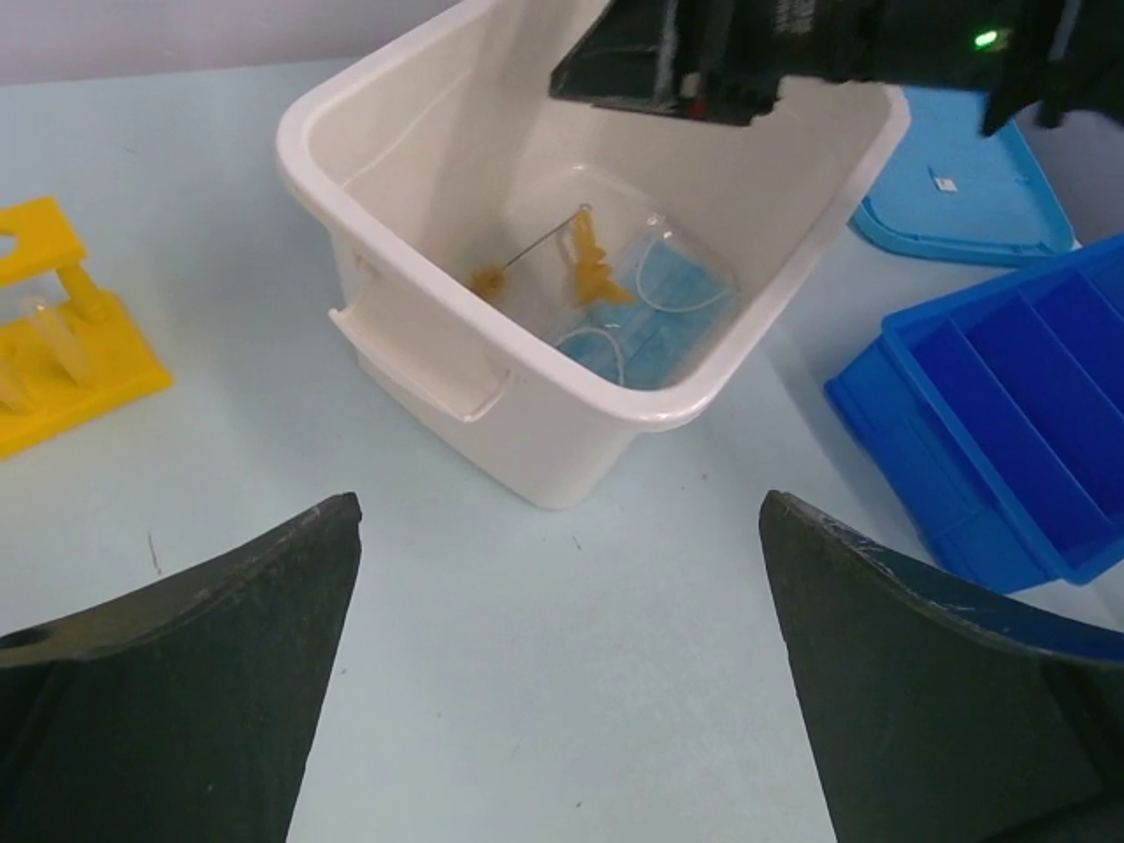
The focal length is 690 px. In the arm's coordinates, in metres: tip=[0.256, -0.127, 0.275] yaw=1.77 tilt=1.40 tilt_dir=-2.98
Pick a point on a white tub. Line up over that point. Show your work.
White tub: at (434, 148)
Spot straight below the gripper: (469, 692)
Gap right in the image ≈ -0.049 m
Gap up in the image ≈ 0.288 m
Image right, in the arm's axes = (cos(yaw), sin(yaw)) = (cos(1.77), sin(1.77)) = (-0.198, 0.980)
Image up, in the arm's axes = (-sin(yaw), cos(yaw)) = (-0.980, -0.198)
Move = gap right × image right + gap up × image up = -0.049 × (-0.198, 0.980) + 0.288 × (-0.980, -0.198) = (-0.273, -0.105) m
Target = tip + move = (0.256, -0.127) + (-0.273, -0.105) = (-0.017, -0.232) m
Length of the move = √((-0.273)² + (-0.105)²) = 0.292 m
Lined up before moving (within 0.02 m)? 0.292 ≥ 0.02, so no
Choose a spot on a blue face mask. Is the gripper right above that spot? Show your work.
Blue face mask: at (638, 343)
Spot straight below the gripper: (469, 692)
Gap right in the image ≈ 0.108 m
Gap up in the image ≈ 0.245 m
Image right, in the arm's axes = (cos(yaw), sin(yaw)) = (cos(1.77), sin(1.77)) = (-0.198, 0.980)
Image up, in the arm's axes = (-sin(yaw), cos(yaw)) = (-0.980, -0.198)
Move = gap right × image right + gap up × image up = 0.108 × (-0.198, 0.980) + 0.245 × (-0.980, -0.198) = (-0.261, 0.057) m
Target = tip + move = (0.256, -0.127) + (-0.261, 0.057) = (-0.005, -0.070) m
Length of the move = √((-0.261)² + 0.057²) = 0.267 m
Lined up (within 0.02 m)? 0.267 ≥ 0.02, so no
